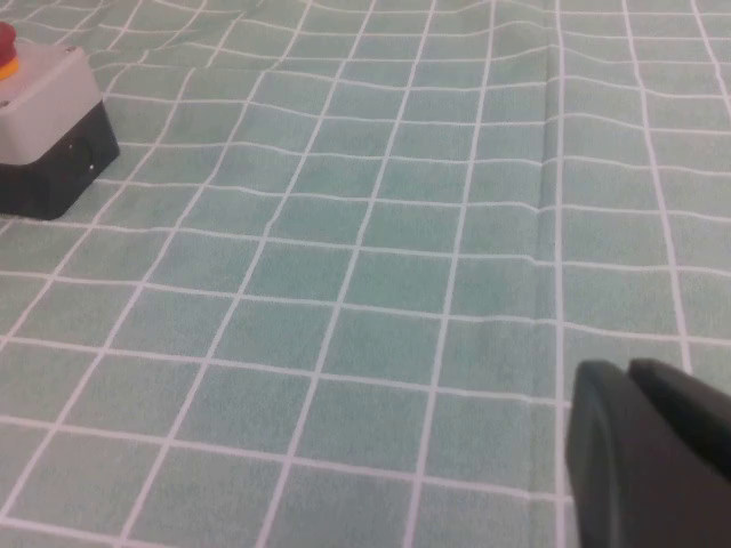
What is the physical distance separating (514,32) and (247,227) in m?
0.256

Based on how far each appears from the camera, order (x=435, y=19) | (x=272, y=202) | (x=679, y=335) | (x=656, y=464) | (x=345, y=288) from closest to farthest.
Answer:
(x=656, y=464) < (x=679, y=335) < (x=345, y=288) < (x=272, y=202) < (x=435, y=19)

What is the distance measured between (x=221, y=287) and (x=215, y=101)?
0.169m

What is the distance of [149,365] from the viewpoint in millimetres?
290

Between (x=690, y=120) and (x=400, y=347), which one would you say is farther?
(x=690, y=120)

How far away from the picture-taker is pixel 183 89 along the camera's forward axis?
0.451 metres

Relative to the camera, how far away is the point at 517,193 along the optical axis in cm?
35.3

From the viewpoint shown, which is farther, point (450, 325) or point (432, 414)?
point (450, 325)

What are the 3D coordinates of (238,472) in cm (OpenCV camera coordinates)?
(-4.2, 6.9, 24.9)

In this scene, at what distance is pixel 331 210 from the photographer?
0.357 m

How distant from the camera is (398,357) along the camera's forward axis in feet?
0.925

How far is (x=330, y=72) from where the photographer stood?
1.525 feet

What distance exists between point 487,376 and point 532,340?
0.027m

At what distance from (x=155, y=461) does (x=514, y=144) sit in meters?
0.252

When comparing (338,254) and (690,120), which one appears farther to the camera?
(690,120)

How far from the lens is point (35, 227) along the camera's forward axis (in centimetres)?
36.7

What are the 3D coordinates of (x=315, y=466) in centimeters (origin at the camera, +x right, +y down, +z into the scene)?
(-1.4, 6.7, 24.8)

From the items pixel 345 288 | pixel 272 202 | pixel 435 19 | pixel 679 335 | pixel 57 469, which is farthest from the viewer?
pixel 435 19

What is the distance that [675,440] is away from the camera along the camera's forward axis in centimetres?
7.3

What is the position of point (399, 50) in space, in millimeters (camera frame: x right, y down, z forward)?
(30, -162, 484)

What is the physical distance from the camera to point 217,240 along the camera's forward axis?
34.7 centimetres

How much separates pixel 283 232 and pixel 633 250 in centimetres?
16.6

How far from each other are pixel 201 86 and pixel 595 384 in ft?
1.331
